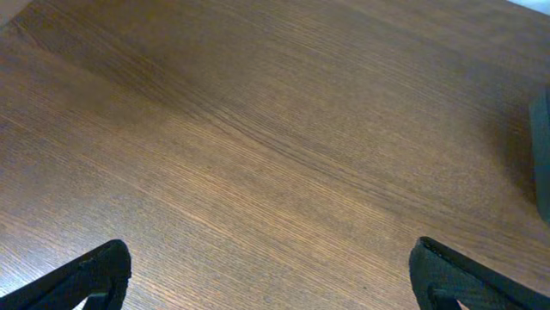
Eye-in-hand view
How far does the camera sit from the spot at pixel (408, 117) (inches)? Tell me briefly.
14.1 inches from the camera.
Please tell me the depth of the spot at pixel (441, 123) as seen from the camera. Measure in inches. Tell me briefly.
I'd say 14.1 inches.
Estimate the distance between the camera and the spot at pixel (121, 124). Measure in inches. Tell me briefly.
13.0 inches or so.
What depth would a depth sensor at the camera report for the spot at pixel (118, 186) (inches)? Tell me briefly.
Somewhere near 12.0 inches.
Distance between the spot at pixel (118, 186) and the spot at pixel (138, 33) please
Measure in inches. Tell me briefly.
roughly 8.6 inches
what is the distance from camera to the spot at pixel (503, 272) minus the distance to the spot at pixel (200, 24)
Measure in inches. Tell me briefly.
-4.0 inches, approximately.
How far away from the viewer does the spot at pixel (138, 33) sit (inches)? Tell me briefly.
The depth is 15.1 inches.
